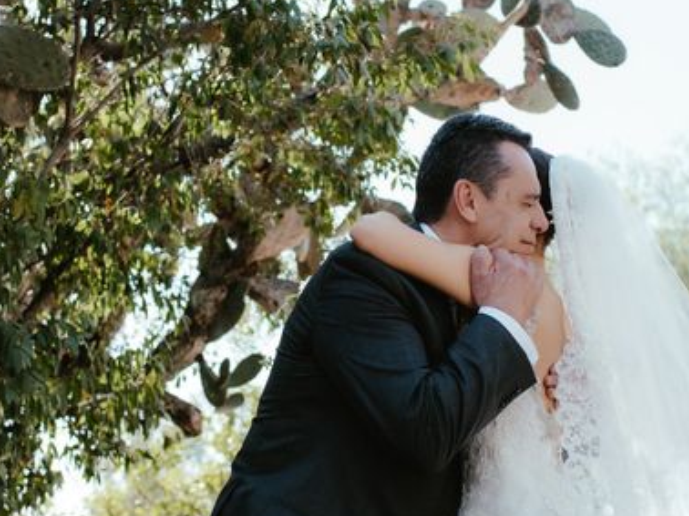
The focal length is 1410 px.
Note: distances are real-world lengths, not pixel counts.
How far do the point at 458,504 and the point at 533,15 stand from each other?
250 inches

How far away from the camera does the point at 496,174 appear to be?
256 cm

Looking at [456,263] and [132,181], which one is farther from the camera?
[132,181]

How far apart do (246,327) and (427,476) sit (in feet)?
25.3

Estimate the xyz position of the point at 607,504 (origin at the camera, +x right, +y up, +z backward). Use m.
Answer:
(0.45, -0.42, -2.41)

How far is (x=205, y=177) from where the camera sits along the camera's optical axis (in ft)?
21.8

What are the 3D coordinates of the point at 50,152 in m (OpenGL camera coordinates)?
(-1.29, 0.46, -6.11)

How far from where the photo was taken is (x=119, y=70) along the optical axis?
651cm

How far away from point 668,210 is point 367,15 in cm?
2047

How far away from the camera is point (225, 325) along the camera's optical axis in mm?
7417

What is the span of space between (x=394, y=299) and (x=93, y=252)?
400 centimetres

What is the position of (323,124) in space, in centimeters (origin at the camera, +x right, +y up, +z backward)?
(-9, 60, -634)

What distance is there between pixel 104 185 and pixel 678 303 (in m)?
4.08

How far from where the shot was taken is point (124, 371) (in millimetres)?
6300

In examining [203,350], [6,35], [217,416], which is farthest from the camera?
[217,416]

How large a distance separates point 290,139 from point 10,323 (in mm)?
1711

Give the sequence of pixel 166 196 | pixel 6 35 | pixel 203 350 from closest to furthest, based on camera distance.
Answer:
1. pixel 6 35
2. pixel 166 196
3. pixel 203 350

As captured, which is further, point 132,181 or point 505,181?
point 132,181

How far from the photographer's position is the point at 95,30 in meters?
6.13

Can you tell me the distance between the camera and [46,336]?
5573 millimetres

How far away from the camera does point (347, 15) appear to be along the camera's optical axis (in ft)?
19.6

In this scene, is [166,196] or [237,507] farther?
[166,196]

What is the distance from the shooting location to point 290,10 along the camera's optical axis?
18.9 feet
